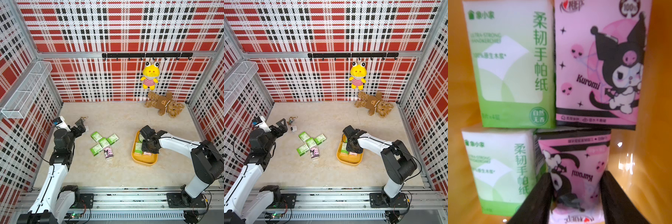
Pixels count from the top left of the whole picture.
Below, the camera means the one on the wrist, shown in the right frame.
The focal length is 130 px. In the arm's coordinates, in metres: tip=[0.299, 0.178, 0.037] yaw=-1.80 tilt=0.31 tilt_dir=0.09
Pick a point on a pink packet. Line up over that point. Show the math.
Pink packet: pixel (574, 152)
Spot straight below the gripper: (574, 182)
Gap right in the image ≈ 0.001 m
Gap up in the image ≈ 0.029 m
Image right, in the arm's axes = (cos(yaw), sin(yaw)) = (cos(-1.80), sin(-1.80)) = (-0.227, -0.974)
Image up, in the arm's axes = (-sin(yaw), cos(yaw)) = (0.974, -0.227)
Move = gap right * image right + gap up * image up = 0.001 * (-0.227, -0.974) + 0.029 * (0.974, -0.227) = (0.028, -0.008) m
New position = tip + move = (0.299, 0.178) + (0.028, -0.008) = (0.327, 0.170) m
Length of the move = sqrt(0.028^2 + (-0.008)^2) = 0.029 m
Lined up already (within 0.02 m)? 0.029 >= 0.02, so no
